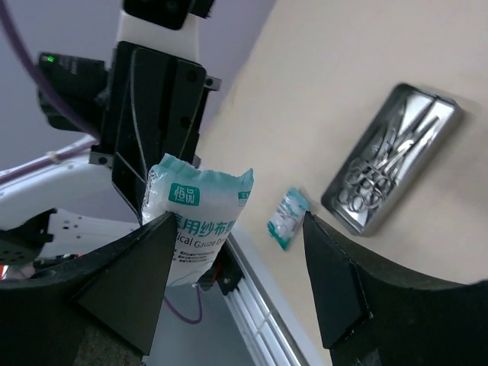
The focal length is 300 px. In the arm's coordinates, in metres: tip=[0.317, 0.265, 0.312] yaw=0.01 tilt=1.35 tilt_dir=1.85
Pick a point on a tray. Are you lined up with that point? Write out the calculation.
Tray: pixel (443, 117)
Spot straight below the gripper: (456, 256)
Error right in the picture ≈ 0.022 m, after correcting for the viewing angle (in raw pixels, the point is left of the landing spot)
Error up in the picture ≈ 0.163 m
Picture right, in the arm's axes = (cos(yaw), sin(yaw)) = (cos(0.01), sin(0.01)) = (1.000, 0.010)
Picture up, in the arm's axes = (-sin(yaw), cos(yaw)) = (-0.010, 1.000)
Move = error right × picture right + error up × picture up = 0.022 × (1.000, 0.010) + 0.163 × (-0.010, 1.000) = (0.020, 0.163) m
New position = tip + move = (0.317, 0.265) + (0.020, 0.163) = (0.337, 0.428) m
Length of the move = √(0.020² + 0.163²) = 0.164 m
Lined up (within 0.02 m)? 0.164 ≥ 0.02, so no
